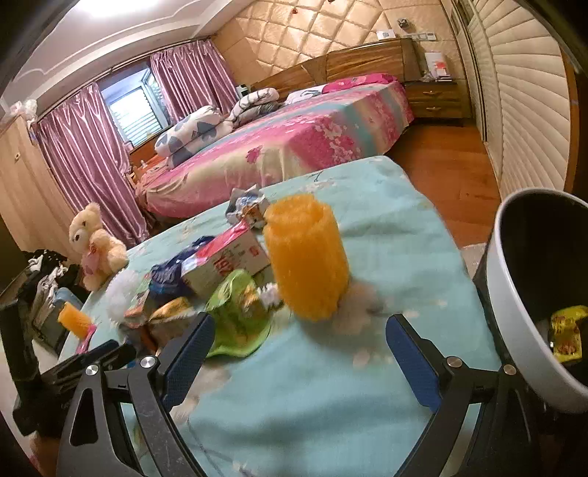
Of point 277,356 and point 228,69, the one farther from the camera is point 228,69.
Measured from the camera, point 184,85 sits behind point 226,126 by 47.3 centimetres.
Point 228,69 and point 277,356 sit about 346.6 centimetres from each other.
